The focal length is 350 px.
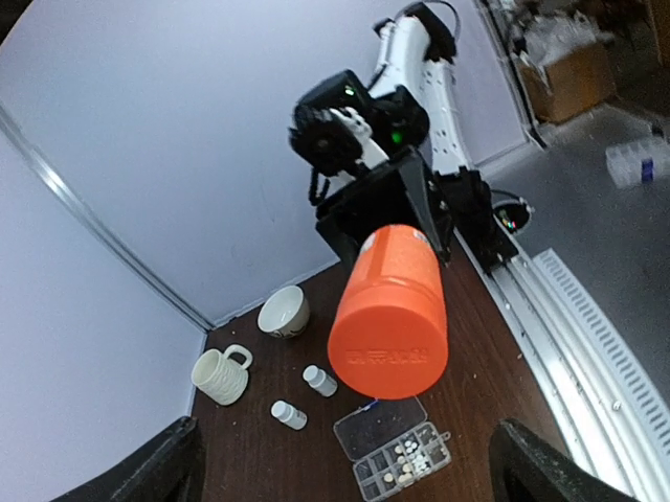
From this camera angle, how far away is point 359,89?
316 mm

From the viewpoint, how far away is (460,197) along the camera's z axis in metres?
0.54

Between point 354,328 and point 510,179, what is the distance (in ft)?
2.23

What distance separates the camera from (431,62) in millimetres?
496

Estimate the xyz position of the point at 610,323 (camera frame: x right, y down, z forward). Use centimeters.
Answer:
(35.6, 8.3, 37.5)

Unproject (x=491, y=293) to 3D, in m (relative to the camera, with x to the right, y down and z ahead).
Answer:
(0.235, 0.050, 0.531)

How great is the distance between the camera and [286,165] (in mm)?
751

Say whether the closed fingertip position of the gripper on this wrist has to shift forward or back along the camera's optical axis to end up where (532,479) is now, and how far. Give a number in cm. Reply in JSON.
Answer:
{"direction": "back", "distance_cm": 2.3}

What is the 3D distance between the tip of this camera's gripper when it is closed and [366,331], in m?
0.05

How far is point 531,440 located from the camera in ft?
0.25

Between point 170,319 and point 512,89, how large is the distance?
3.407 ft

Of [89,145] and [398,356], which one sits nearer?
[398,356]

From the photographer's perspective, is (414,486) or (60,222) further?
(60,222)

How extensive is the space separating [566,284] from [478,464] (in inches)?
11.32

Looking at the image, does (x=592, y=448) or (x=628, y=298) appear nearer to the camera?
(x=592, y=448)

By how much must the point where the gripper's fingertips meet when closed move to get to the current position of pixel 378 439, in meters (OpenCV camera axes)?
(0.047, 0.202, 0.368)

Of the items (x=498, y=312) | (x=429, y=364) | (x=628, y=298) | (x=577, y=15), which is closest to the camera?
(x=429, y=364)

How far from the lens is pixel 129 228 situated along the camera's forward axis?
2.634 feet

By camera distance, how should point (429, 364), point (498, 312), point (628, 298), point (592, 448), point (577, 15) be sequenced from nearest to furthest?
point (429, 364) → point (592, 448) → point (628, 298) → point (498, 312) → point (577, 15)

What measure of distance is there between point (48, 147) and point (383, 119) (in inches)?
33.57

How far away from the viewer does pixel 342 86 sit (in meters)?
0.30

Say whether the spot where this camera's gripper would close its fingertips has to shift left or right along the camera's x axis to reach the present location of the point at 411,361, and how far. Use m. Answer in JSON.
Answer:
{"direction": "right", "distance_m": 0.027}

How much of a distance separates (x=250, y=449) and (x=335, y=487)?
0.688 ft

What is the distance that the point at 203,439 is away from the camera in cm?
65.2

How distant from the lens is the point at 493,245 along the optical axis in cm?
58.6

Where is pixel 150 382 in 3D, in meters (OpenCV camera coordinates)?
(-0.460, 0.285, 0.715)

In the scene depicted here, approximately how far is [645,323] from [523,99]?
0.55 metres
